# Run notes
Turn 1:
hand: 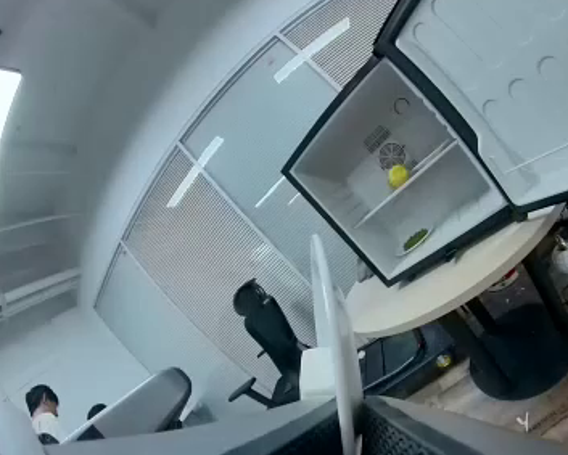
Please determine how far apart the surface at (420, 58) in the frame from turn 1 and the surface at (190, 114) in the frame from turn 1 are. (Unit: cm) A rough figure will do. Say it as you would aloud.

two hundred one centimetres

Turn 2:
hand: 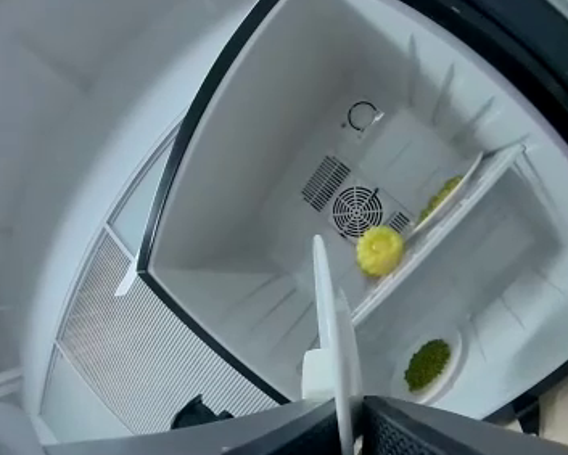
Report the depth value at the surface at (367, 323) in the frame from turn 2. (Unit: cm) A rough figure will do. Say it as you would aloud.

thirty-nine centimetres

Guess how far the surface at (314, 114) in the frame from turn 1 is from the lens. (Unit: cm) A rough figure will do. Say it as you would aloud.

one hundred sixty-seven centimetres

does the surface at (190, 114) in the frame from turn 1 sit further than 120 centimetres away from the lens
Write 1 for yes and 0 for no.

1

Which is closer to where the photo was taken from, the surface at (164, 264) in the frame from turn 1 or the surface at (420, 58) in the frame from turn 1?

the surface at (420, 58) in the frame from turn 1

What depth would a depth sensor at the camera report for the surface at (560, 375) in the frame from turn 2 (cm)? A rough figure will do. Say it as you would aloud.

ten centimetres

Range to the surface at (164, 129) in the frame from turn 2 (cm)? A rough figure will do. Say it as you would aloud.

one hundred sixty-six centimetres

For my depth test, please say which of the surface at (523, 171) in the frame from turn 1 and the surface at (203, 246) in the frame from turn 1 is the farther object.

the surface at (203, 246) in the frame from turn 1

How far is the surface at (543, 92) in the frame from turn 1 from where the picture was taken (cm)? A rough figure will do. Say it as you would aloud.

twenty-one centimetres

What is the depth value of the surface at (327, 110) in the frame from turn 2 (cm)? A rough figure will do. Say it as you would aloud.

thirty-seven centimetres

